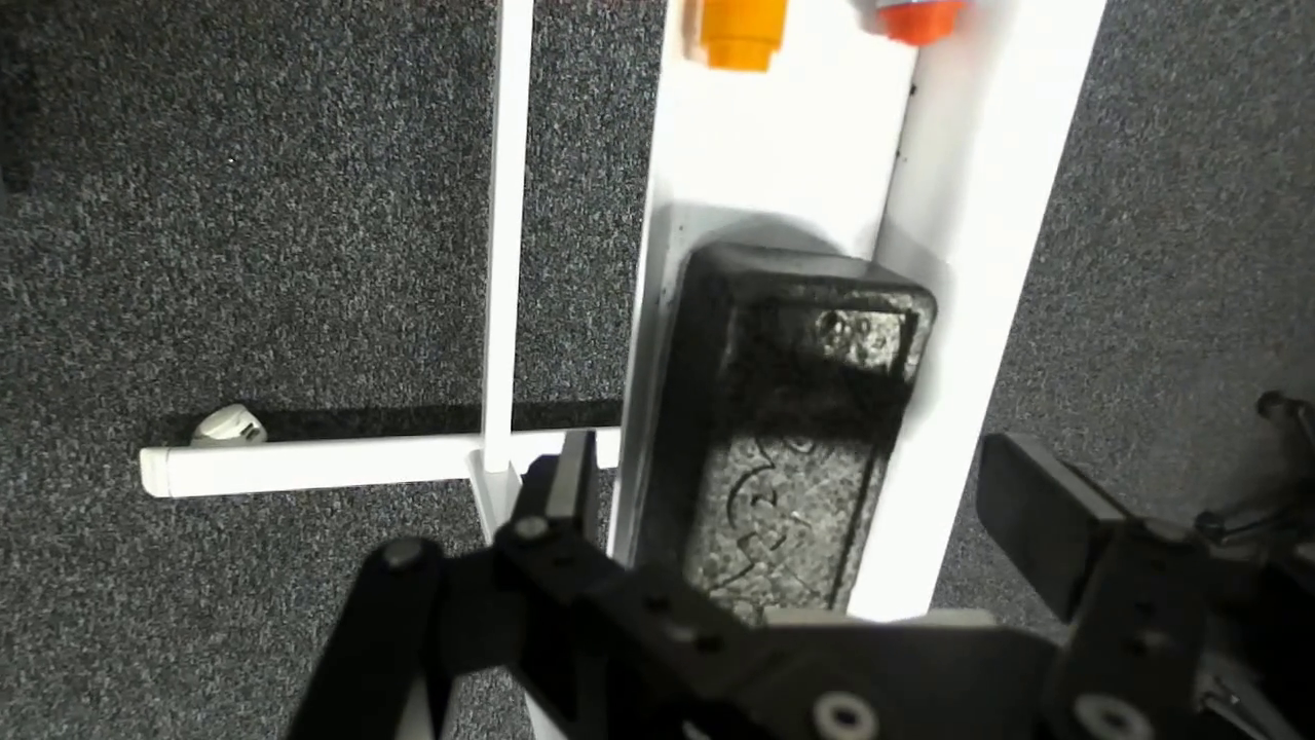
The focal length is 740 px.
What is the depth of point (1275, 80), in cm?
118.4
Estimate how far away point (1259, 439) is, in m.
1.557
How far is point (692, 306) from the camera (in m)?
0.158
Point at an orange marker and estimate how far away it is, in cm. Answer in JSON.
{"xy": [751, 39], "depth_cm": 15.0}
